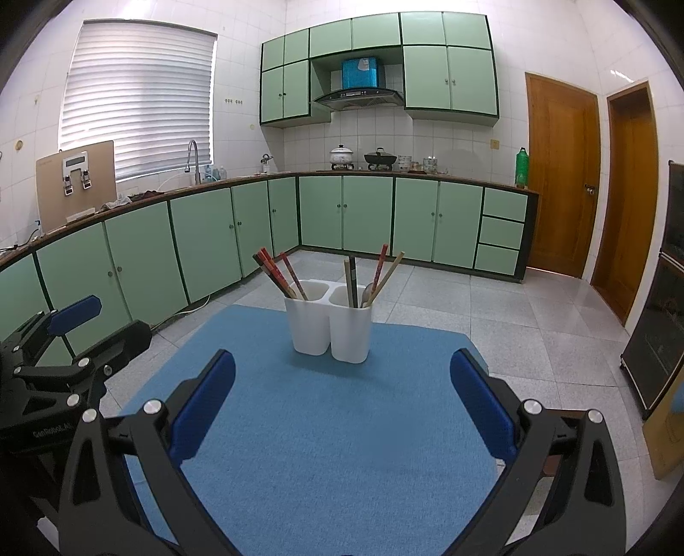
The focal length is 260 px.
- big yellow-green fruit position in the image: Can't see any big yellow-green fruit.
- blue mat pixel: [334, 427]
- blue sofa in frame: N.
- lens-to-white two-compartment utensil holder distance (cm): 45
